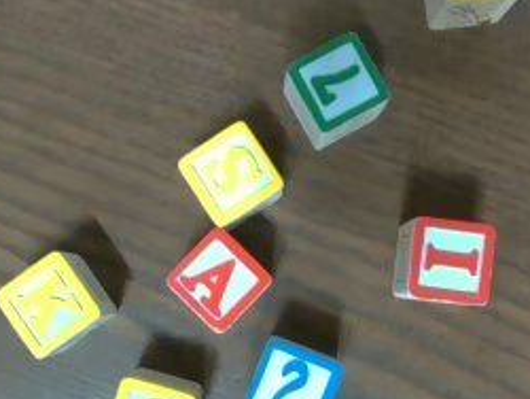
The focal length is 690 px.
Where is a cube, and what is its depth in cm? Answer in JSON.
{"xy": [217, 276], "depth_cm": 25.6}
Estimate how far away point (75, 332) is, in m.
0.256
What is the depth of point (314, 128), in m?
0.263
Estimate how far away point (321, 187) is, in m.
0.286
